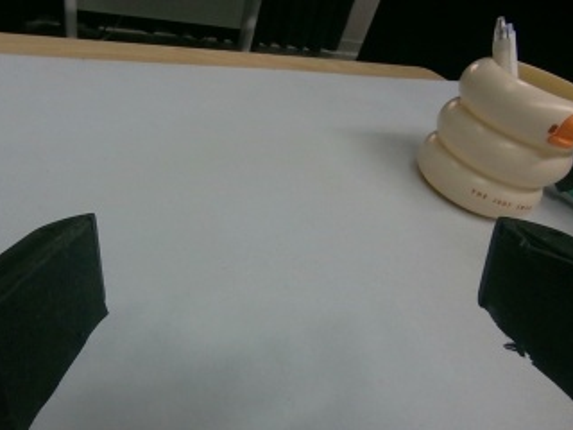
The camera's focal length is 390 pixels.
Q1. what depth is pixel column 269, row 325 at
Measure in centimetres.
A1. 18.2

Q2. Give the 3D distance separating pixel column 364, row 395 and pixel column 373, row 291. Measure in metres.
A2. 0.063

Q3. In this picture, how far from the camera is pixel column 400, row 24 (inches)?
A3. 52.7

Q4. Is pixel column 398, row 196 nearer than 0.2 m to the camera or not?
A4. no

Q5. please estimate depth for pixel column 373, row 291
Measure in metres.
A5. 0.221

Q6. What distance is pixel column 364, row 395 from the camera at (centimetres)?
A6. 17.2

